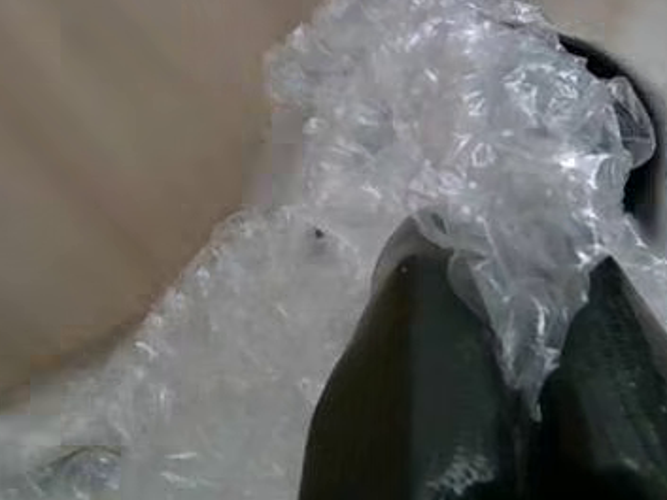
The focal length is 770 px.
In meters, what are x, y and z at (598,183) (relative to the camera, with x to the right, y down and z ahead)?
(0.028, -0.007, 0.079)

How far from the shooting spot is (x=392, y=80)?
0.378ft

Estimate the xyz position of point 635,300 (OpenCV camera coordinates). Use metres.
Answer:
(0.027, 0.005, 0.067)

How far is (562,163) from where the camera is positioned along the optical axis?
0.265 feet

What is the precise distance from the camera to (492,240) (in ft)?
0.24

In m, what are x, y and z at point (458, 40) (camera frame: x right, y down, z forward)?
(0.018, -0.030, 0.108)

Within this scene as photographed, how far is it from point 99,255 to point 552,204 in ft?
2.52

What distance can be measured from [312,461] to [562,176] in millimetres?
38

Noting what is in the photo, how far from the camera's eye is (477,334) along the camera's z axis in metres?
0.07

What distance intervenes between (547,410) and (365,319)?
0.02 metres

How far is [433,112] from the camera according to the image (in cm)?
10.0

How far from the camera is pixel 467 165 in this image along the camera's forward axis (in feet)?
0.27

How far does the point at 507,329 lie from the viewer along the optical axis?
0.07 m

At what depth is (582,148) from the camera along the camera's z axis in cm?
8.4

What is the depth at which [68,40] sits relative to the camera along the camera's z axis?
58.0 cm
